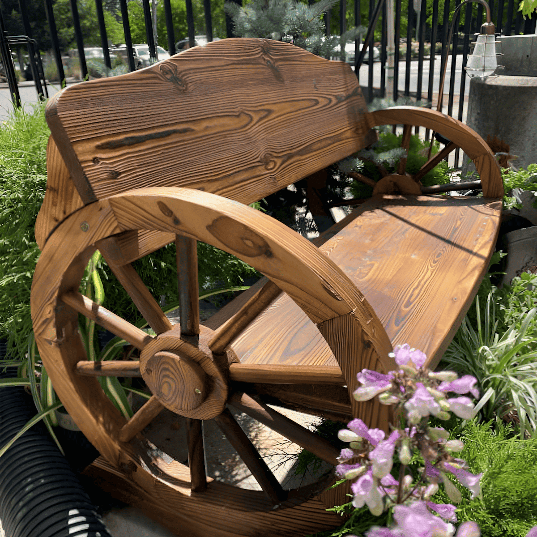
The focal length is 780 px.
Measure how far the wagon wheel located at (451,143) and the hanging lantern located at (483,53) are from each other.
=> 0.48 m
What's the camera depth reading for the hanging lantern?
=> 2.88 m
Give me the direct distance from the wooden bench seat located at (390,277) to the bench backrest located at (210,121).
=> 0.61 m
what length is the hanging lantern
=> 0.21 m
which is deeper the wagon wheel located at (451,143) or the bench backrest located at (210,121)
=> The wagon wheel
